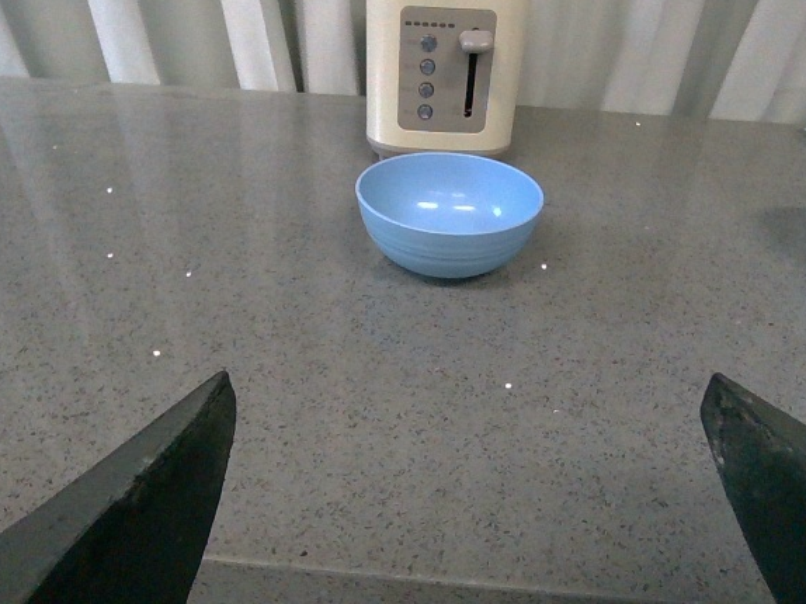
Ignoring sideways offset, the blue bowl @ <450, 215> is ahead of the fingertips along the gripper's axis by 36 cm.
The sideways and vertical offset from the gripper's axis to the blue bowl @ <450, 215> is 2 cm right and 12 cm down.
